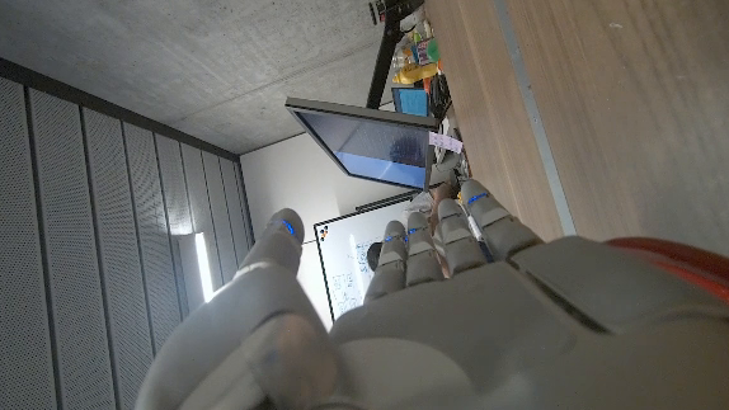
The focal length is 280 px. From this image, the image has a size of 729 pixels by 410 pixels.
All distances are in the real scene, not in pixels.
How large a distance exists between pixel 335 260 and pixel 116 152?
4.753 feet

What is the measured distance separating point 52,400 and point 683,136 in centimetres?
168.8

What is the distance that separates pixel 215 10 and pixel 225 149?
1.370 meters

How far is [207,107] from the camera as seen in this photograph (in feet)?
5.841

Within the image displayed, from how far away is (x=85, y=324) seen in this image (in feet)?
3.709

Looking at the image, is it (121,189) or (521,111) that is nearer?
(521,111)

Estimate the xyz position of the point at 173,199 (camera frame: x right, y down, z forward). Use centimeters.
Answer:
(-121.2, -2.8, 173.2)

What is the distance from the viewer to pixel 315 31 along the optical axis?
1.431 metres

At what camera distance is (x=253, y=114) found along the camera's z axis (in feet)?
6.600

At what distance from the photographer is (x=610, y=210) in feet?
0.606

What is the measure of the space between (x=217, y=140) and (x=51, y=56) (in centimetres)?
106.0

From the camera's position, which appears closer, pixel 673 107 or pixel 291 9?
pixel 673 107

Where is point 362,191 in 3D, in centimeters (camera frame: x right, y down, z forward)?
(-2.0, -10.0, 225.3)

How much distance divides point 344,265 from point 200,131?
1395 mm

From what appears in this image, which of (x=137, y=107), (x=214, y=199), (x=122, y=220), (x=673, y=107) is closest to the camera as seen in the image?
(x=673, y=107)

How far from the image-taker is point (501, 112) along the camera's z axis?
0.318 m

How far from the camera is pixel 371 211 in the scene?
6.890 ft

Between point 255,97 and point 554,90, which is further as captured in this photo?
point 255,97

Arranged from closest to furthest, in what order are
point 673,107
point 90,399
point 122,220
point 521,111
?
point 673,107 < point 521,111 < point 90,399 < point 122,220

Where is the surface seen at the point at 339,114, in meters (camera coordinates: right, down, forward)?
(-0.059, -0.194, 0.663)

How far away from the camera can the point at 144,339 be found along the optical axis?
4.403 ft

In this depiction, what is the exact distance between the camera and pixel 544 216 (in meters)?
0.275

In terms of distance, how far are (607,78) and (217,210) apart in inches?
90.59
